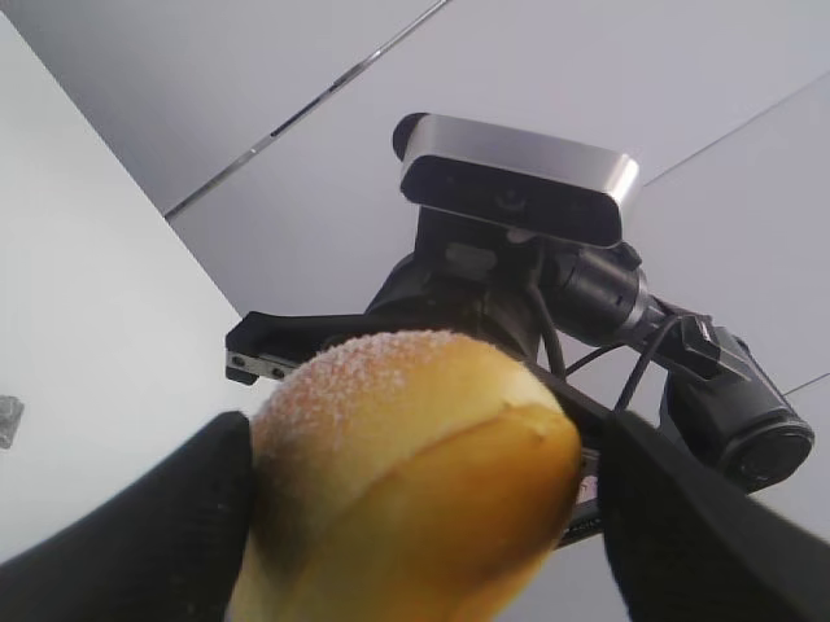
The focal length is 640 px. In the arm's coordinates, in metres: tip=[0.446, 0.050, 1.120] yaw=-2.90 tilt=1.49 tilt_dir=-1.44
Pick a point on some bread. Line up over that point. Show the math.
Bread: pixel (416, 459)
Where the gripper would land: (428, 457)
Error right in the picture ≈ -0.011 m
Error up in the picture ≈ -0.012 m
Picture right, in the arm's axes = (cos(yaw), sin(yaw)) = (cos(-2.90), sin(-2.90)) = (-0.971, -0.239)
Picture up, in the arm's axes = (-sin(yaw), cos(yaw)) = (0.239, -0.971)
Move = error right * picture right + error up * picture up = -0.011 * (-0.971, -0.239) + (-0.012) * (0.239, -0.971) = (0.008, 0.014) m
New position = tip + move = (0.446, 0.050) + (0.008, 0.014) = (0.454, 0.064) m
Length of the move = sqrt(0.008^2 + 0.014^2) = 0.016 m
Lined up already (within 0.02 m)? 0.016 < 0.02, so yes
